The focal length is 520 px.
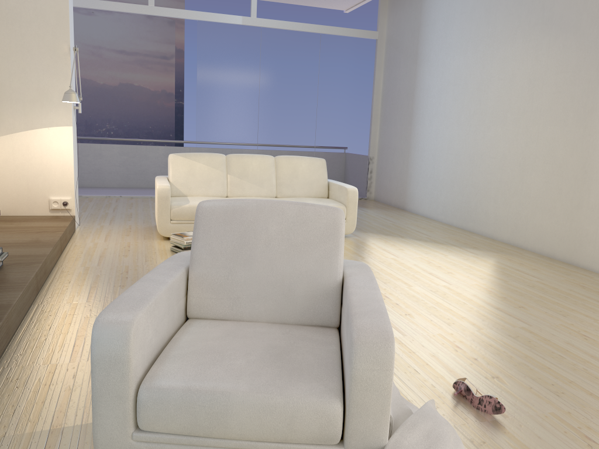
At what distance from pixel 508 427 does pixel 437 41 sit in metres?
6.26

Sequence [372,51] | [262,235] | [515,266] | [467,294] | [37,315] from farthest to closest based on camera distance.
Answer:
[372,51] > [515,266] > [467,294] > [37,315] > [262,235]

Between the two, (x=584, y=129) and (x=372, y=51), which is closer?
(x=584, y=129)

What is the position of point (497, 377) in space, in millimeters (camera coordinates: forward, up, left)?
(2555, -756, -975)

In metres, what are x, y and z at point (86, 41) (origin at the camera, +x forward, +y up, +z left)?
(12.23, 4.31, 5.01)

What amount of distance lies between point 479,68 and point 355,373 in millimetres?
5757

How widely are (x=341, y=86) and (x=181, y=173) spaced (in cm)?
404

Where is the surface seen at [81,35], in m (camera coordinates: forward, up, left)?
(12.10, 4.41, 5.08)

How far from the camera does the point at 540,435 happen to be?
6.79ft

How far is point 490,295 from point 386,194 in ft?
16.3

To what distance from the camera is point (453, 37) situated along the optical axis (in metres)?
6.89

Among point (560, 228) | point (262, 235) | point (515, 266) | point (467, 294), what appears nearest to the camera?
point (262, 235)

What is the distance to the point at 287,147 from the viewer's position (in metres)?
8.68

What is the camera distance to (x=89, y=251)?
184 inches

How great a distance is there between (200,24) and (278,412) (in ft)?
24.5

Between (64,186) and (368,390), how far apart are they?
476cm

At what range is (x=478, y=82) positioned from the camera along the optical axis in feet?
21.0

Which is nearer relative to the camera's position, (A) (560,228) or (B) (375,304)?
(B) (375,304)

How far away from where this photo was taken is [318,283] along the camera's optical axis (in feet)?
6.79

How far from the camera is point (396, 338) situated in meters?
2.99

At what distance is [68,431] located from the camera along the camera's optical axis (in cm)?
195

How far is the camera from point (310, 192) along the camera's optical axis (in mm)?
6158

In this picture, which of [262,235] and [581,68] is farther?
[581,68]
